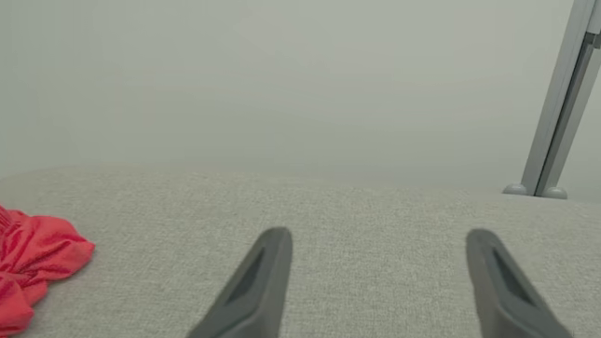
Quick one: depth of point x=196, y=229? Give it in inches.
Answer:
14.4
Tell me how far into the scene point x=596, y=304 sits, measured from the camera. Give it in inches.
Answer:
10.5
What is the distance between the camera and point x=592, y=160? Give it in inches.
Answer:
26.4
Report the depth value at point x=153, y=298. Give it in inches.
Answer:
11.6
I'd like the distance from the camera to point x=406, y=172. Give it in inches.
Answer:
28.9
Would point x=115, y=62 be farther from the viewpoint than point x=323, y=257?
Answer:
Yes
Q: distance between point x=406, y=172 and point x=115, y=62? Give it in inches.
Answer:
18.5
